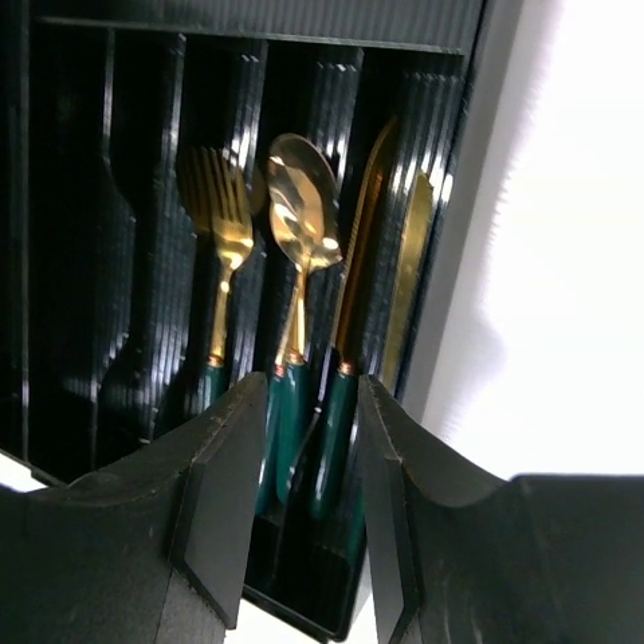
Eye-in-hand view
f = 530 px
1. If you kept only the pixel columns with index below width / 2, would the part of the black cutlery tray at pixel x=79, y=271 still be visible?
Yes
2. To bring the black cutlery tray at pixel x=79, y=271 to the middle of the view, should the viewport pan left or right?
Left
